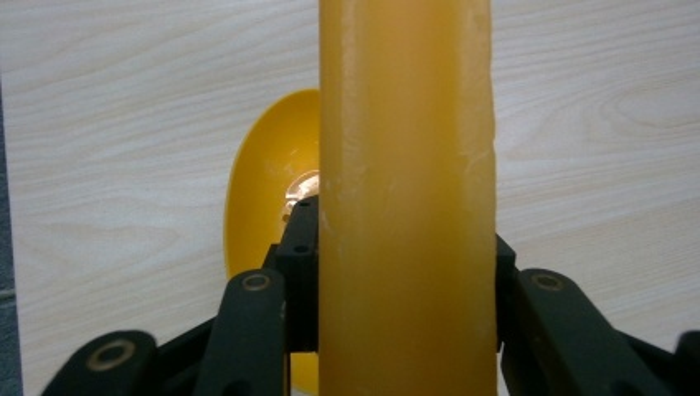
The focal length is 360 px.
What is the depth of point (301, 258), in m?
0.079
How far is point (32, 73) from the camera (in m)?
0.206
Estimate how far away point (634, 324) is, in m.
0.210
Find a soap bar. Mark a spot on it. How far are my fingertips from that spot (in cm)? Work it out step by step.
Where the fingertips would meet: at (380, 222), depth ~ 11.4 cm
Soap bar: at (406, 240), depth ~ 6.4 cm
Forward = object depth - fingertip depth = 6.4 - 11.4 = -5.0 cm
Right of the fingertips ~ 0.1 cm
Down from the fingertips ~ 0.0 cm
Total distance = sqrt(forward**2 + right**2 + down**2) = sqrt((-5.0)**2 + 0.1**2 + 0.0**2) = 5.0 cm
